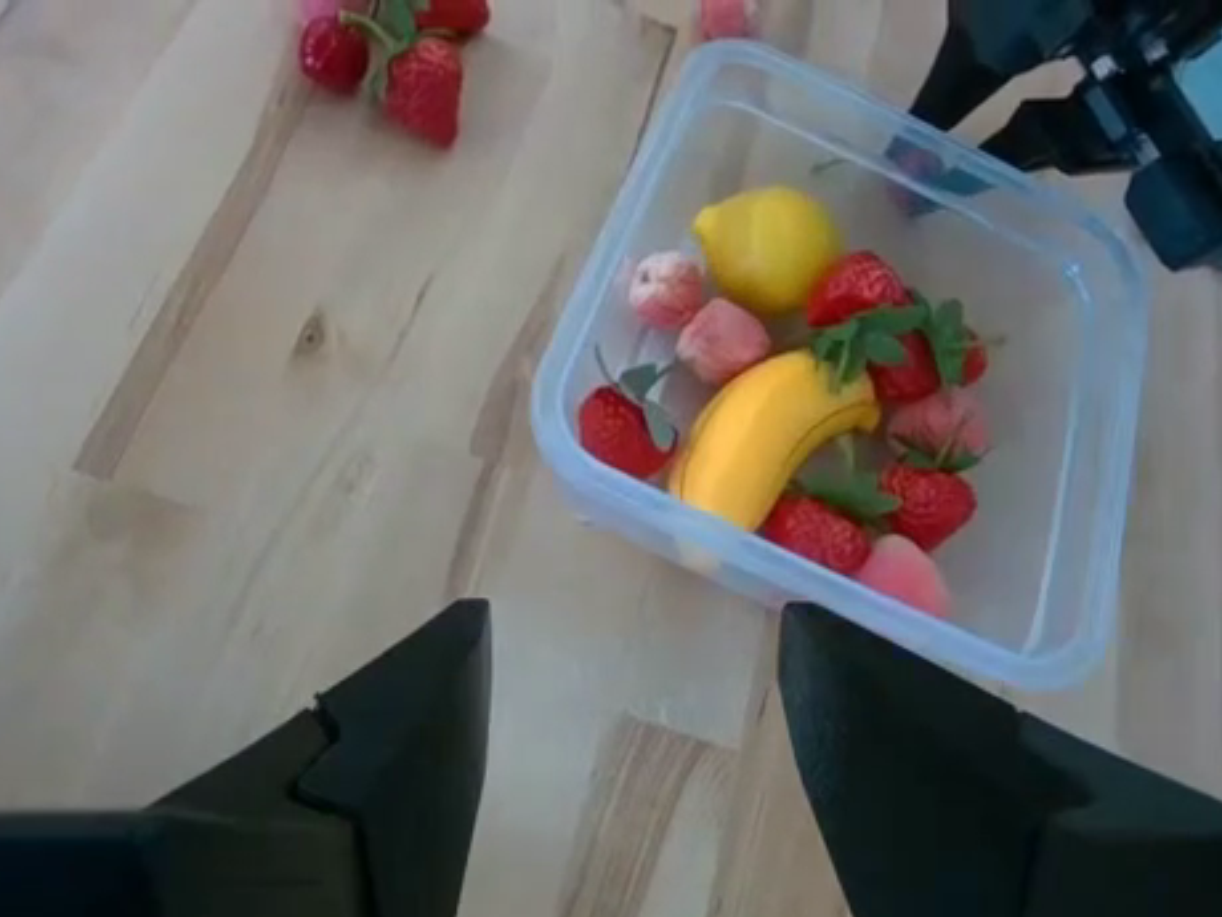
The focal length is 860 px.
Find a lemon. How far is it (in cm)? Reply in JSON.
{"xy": [766, 245], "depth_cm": 29.1}
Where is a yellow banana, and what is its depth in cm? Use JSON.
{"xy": [766, 439], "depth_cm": 26.9}
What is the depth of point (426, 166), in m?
0.317
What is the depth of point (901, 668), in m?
0.084
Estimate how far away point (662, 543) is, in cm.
26.4
